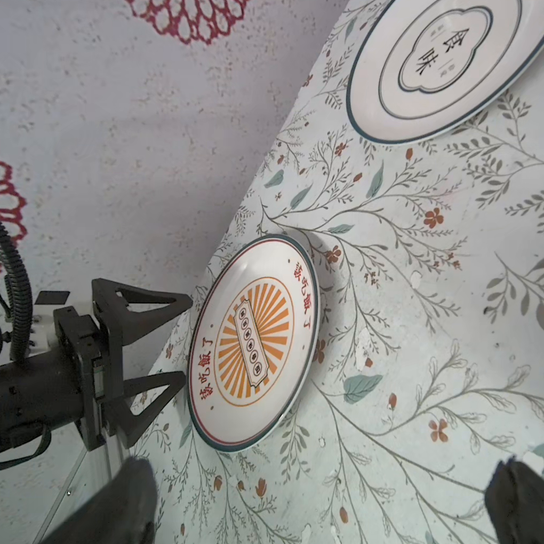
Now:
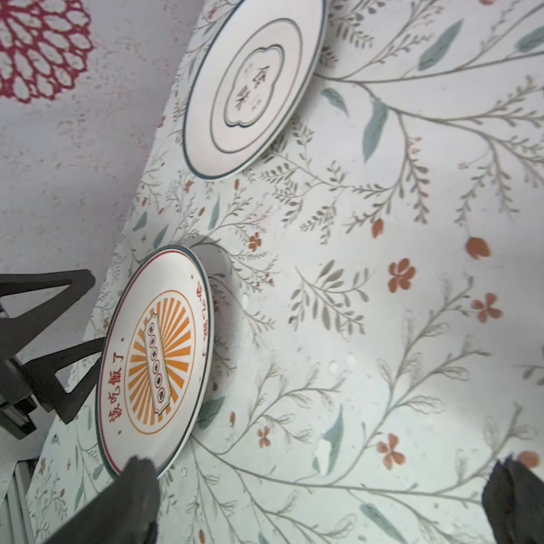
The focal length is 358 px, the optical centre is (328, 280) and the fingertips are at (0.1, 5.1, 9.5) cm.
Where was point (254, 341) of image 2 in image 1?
[428, 324]
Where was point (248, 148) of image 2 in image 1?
[434, 115]
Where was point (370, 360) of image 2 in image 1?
out of view
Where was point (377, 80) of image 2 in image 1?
out of view
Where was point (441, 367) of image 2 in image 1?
out of view
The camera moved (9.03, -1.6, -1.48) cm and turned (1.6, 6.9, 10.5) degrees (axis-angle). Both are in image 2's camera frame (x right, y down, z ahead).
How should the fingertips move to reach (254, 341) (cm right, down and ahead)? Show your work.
Same point in image 1: (428, 324)
Lens distortion: small
With the camera's turn undone = (428, 324) rotated by (-1.6, -6.9, -10.5) degrees = (390, 318)
Disparity in x = 390 - 254 = 136 px
Pixels from centre = 390 - 328 = 62 px
Depth = (focal length * move right - pixels from centre * move ahead) / disparity = (358 * 9.03 - 62 * (-1.48)) / 136 = (3232.74 - (-91.76)) / 136 = 3324.5 / 136 = 24.4 cm
Right of the camera ~ -5.1 cm
Down from the camera ~ 3.8 cm
From the fingertips = (right, down, depth) - fingertips = (-5.1, 3.8, 24.4) - (0.1, 5.1, 9.5) = (-5.2, -1.3, 14.9) cm
Between the fingers? no
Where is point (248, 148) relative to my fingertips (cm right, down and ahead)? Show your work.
Same point in image 1: (434, 115)
Lens distortion: small
With the camera's turn undone = (434, 115) rotated by (-1.6, -6.9, -10.5) degrees = (358, 118)
Disparity in x = 358 - 248 = 110 px
Pixels from centre = 358 - 328 = 30 px
Depth = (focal length * move right - pixels from centre * move ahead) / disparity = (358 * 9.03 - 30 * (-1.48)) / 110 = (3232.74 - (-44.4)) / 110 = 3277.14 / 110 = 29.8 cm
Right of the camera ~ -6.6 cm
Down from the camera ~ -10.3 cm
From the fingertips = (right, down, depth) - fingertips = (-6.6, -10.3, 29.8) - (0.1, 5.1, 9.5) = (-6.7, -15.4, 20.3) cm
Between the fingers? no
